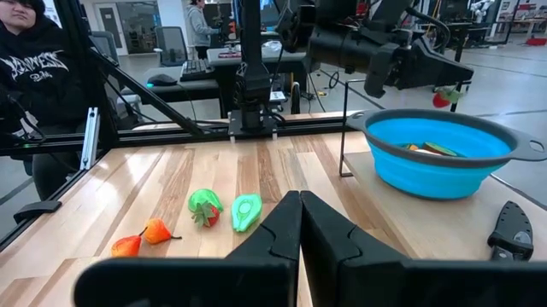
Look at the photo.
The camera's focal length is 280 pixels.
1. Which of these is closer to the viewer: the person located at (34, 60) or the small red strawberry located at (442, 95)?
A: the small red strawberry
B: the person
A
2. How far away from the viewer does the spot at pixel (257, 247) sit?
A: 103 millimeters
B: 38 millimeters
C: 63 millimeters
C
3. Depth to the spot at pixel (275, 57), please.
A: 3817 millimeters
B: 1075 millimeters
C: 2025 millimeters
B
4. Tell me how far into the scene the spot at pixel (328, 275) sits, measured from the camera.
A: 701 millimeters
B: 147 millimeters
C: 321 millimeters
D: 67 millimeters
D
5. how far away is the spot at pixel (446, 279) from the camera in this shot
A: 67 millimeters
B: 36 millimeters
B
